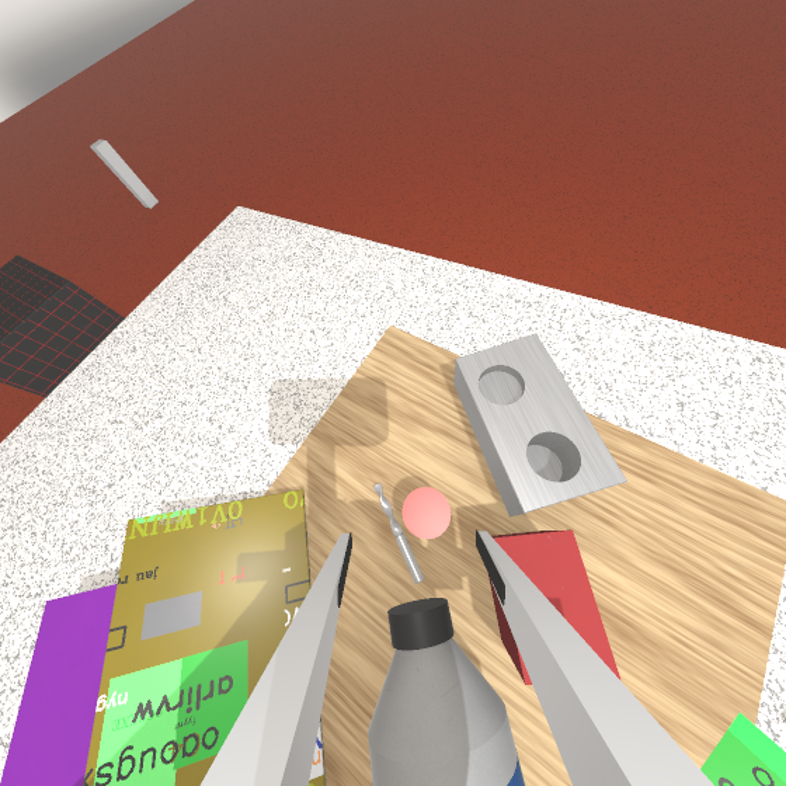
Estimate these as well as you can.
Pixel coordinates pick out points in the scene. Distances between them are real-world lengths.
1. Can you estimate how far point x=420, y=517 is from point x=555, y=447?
92 mm
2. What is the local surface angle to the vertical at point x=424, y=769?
83 deg
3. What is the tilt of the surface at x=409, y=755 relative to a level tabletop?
37 deg
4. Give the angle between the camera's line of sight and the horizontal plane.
64 deg
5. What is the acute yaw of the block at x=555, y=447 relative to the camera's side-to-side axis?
74 deg
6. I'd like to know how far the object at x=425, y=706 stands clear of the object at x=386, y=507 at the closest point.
12 mm
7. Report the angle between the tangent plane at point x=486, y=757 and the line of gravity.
53 deg
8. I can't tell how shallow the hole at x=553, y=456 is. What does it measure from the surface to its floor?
28 mm
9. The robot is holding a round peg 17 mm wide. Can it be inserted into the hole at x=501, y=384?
yep
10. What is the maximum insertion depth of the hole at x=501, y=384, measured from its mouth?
8 mm
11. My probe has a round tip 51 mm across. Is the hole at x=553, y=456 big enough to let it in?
nope
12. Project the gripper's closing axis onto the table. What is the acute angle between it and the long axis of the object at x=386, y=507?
65 deg
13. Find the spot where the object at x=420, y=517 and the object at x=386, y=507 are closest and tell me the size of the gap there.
6 mm
